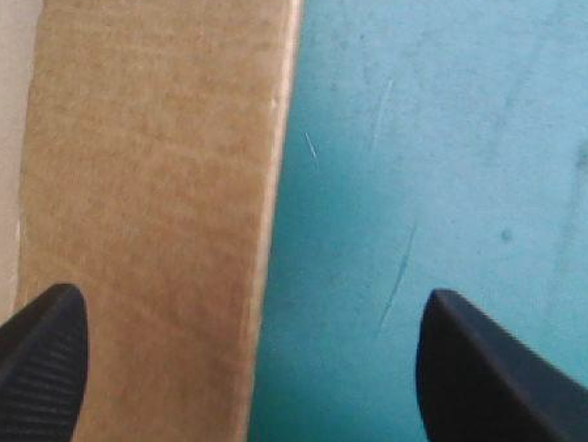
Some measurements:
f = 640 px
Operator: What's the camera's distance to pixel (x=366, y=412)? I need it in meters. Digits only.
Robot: 0.247
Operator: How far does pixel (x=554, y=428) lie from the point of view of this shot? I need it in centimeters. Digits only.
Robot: 8.1
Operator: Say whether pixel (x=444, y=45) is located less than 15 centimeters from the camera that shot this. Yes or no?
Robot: No
